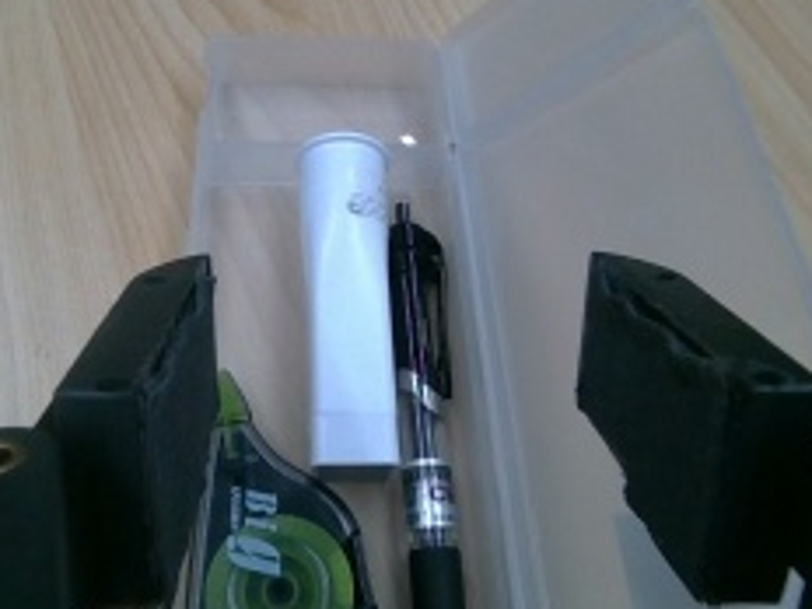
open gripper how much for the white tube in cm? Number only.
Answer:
1.9
